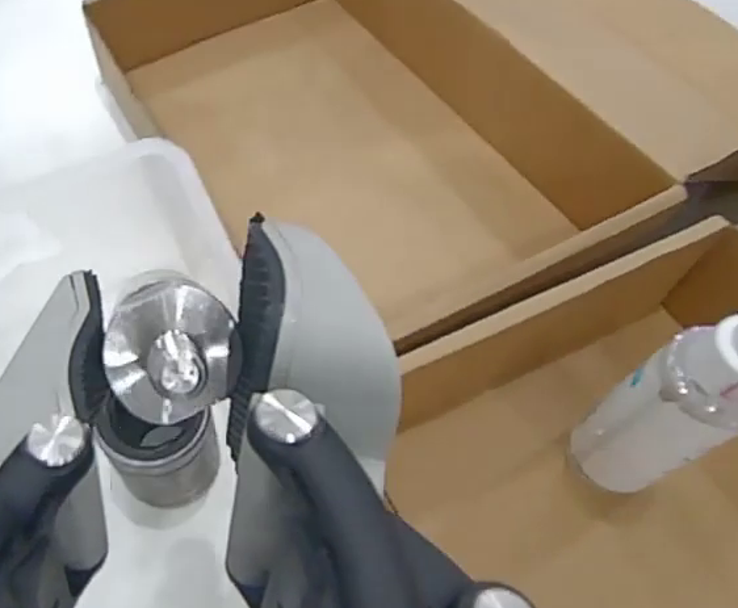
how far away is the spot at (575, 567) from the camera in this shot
0.311 m

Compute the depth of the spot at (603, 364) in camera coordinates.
0.366 m

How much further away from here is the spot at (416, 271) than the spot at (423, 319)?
0.091 m

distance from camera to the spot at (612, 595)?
0.307 m

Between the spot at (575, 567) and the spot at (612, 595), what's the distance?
0.018 m

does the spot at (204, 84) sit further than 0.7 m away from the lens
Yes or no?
no

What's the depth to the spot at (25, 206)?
0.273 m

